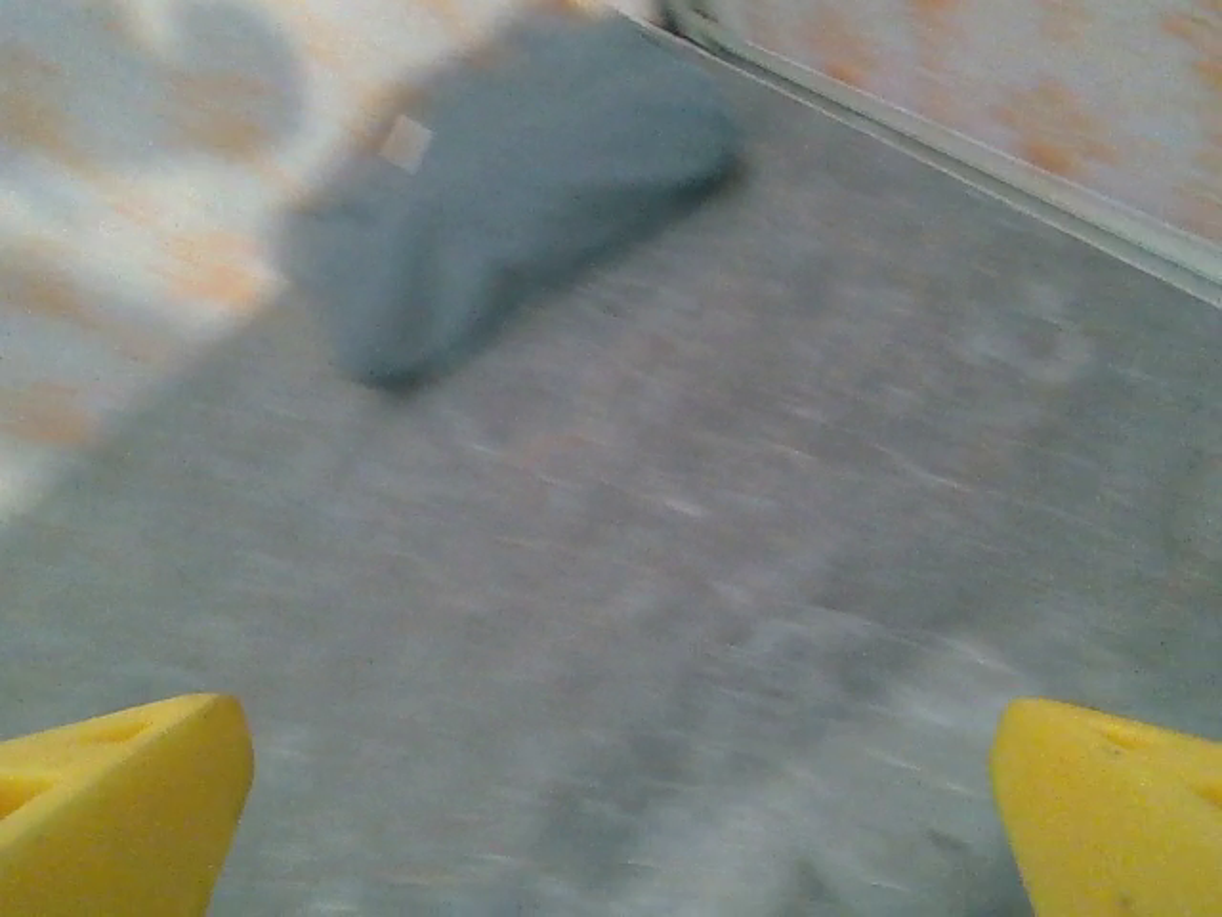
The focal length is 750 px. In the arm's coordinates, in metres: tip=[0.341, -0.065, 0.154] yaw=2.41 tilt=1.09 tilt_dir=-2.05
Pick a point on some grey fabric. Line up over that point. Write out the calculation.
Grey fabric: pixel (575, 142)
Spot straight below the gripper: (846, 840)
Gap right in the picture: about -0.081 m
Gap up in the picture: about 0.332 m
Picture right, in the arm's axes = (cos(yaw), sin(yaw)) = (cos(2.41), sin(2.41)) = (-0.744, 0.668)
Picture up, in the arm's axes = (-sin(yaw), cos(yaw)) = (-0.668, -0.744)
Move = gap right * picture right + gap up * picture up = -0.081 * (-0.744, 0.668) + 0.332 * (-0.668, -0.744) = (-0.162, -0.301) m
Target = tip + move = (0.341, -0.065) + (-0.162, -0.301) = (0.179, -0.366) m
Length of the move = sqrt((-0.162)^2 + (-0.301)^2) = 0.342 m
Lined up to begin with (within 0.02 m)? 0.342 >= 0.02, so no
